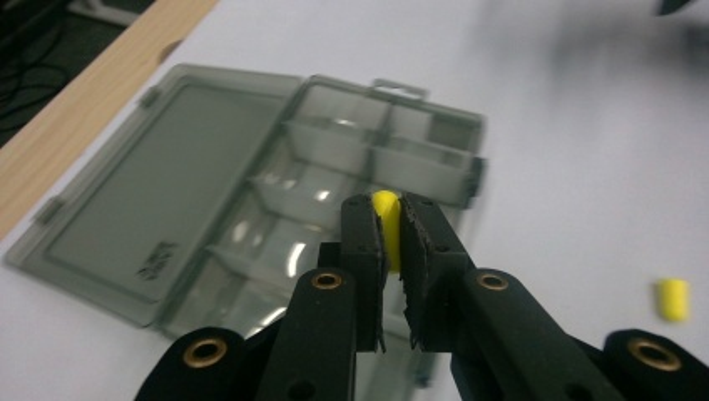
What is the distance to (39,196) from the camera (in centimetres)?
29.9

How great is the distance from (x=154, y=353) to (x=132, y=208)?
0.106 metres

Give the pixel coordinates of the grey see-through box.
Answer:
(335,179)

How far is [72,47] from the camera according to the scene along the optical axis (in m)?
1.489

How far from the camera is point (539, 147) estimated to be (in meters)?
0.283

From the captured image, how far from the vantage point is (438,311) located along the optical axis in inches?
3.12

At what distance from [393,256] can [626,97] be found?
1.031 ft

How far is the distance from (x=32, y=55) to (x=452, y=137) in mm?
1910

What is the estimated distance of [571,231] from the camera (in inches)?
9.78

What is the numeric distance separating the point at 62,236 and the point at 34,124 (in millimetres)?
165

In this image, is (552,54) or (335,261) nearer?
(335,261)

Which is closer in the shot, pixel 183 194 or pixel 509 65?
pixel 183 194

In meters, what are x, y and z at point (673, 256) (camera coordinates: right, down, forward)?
(0.210, 0.037, 0.238)

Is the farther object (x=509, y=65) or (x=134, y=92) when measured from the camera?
(x=134, y=92)

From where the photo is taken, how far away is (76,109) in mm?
348

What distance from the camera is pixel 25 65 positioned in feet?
4.721

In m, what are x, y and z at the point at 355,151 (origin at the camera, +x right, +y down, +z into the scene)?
(0.000, -0.033, 0.246)

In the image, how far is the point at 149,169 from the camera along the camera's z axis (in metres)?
0.279

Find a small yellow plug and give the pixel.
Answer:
(385,224)
